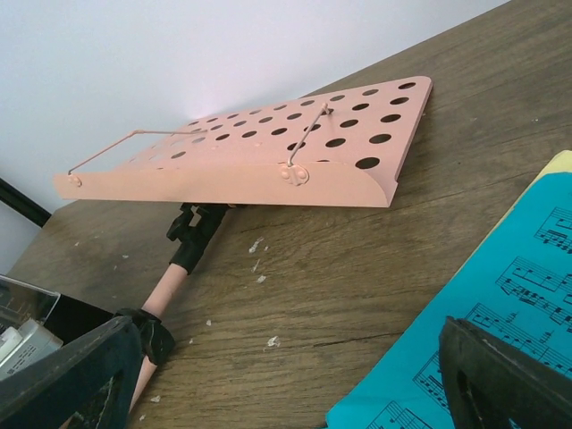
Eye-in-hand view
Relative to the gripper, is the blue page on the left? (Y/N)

N

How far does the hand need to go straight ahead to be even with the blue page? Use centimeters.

10.0

